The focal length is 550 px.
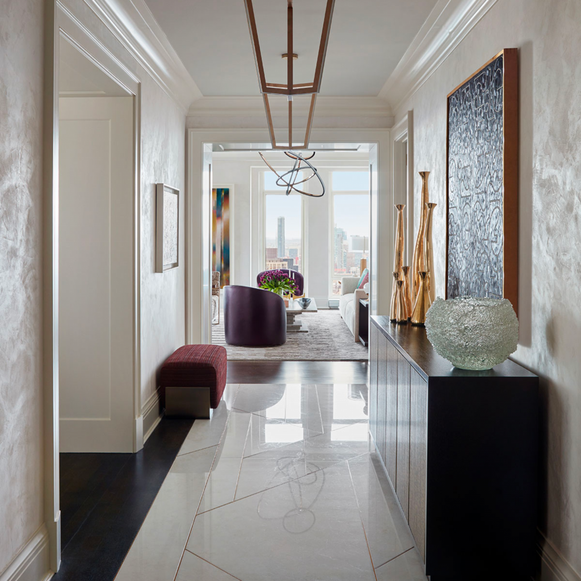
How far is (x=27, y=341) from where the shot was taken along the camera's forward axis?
201 cm

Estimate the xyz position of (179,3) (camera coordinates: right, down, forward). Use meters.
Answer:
(-0.62, -1.59, 3.03)

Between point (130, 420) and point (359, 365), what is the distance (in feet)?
10.3

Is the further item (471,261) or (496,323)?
(471,261)

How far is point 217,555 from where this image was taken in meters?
2.24

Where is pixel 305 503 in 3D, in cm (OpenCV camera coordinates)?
(8, 107, 273)

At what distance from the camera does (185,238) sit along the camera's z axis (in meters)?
5.27

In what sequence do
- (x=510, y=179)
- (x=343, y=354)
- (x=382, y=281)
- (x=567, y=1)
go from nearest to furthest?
1. (x=567, y=1)
2. (x=510, y=179)
3. (x=382, y=281)
4. (x=343, y=354)

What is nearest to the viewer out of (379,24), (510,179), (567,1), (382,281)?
(567,1)

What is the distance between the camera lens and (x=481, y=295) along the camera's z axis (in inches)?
106

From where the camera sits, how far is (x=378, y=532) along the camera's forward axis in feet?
8.02

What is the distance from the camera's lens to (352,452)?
3.44 meters

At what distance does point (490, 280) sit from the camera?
2549mm

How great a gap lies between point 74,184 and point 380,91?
9.40ft

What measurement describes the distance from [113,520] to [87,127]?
89.3 inches

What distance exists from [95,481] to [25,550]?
1.03 m

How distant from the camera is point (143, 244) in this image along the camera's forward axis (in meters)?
3.60

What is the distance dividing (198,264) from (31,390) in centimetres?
333

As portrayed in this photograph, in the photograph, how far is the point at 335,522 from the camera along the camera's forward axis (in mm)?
2529

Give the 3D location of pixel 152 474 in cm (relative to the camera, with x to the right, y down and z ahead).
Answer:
(-79, 105, 312)

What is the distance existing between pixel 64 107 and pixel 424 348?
2.58m

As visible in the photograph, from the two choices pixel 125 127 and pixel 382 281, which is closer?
pixel 125 127

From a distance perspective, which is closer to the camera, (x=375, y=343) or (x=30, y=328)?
(x=30, y=328)
